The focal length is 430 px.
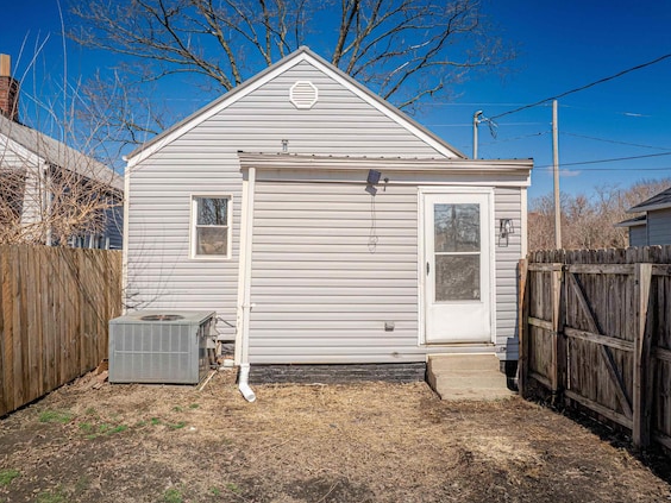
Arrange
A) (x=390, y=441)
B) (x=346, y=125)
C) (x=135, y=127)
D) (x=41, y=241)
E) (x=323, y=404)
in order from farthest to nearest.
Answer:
(x=135, y=127) → (x=346, y=125) → (x=41, y=241) → (x=323, y=404) → (x=390, y=441)

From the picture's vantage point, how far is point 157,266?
751cm

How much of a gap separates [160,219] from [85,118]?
1.94 metres

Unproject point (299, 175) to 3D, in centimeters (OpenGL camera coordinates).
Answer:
(-48, 101, -568)

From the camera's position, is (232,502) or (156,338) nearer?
(232,502)

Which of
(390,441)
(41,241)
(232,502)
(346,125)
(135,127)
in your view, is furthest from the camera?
(135,127)

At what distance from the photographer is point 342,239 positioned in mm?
5733

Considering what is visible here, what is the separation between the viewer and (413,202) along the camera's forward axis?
5728 mm

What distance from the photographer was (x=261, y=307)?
18.4 feet

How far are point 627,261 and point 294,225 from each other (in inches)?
144

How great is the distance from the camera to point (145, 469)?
10.9 ft

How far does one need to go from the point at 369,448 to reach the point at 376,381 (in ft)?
6.38

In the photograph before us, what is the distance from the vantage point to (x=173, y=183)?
24.9 feet

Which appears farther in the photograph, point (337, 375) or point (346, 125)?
point (346, 125)

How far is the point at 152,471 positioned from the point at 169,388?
2.39 metres

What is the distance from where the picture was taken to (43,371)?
4872mm

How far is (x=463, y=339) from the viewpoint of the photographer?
5632 millimetres

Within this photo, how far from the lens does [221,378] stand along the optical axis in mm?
6101

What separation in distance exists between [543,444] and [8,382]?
16.7ft

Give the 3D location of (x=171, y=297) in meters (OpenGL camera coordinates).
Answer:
(-2.87, -0.81, -7.51)

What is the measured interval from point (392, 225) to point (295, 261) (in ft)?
4.46

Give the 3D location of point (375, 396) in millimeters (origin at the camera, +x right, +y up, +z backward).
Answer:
(477, -1747, -5203)
